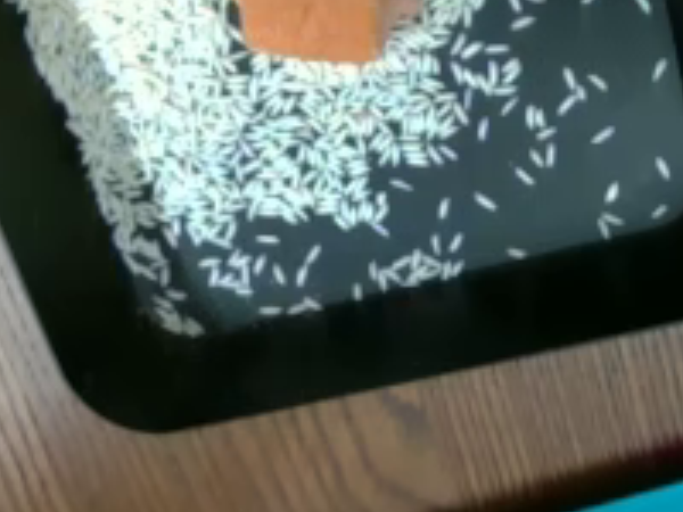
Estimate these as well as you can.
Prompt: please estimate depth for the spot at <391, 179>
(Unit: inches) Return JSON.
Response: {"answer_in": 12.1}

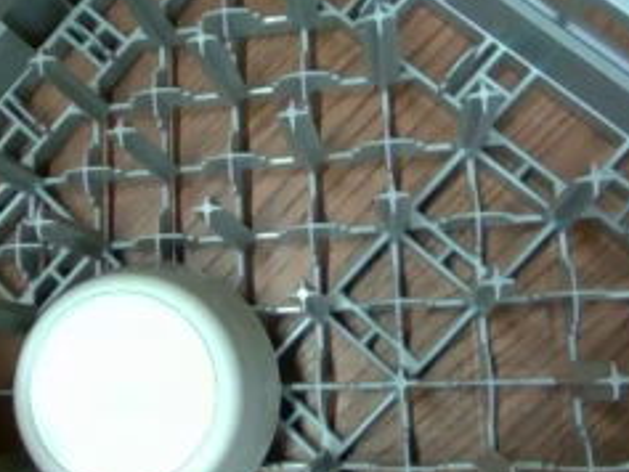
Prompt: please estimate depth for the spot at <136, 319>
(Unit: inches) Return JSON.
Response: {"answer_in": 13.7}

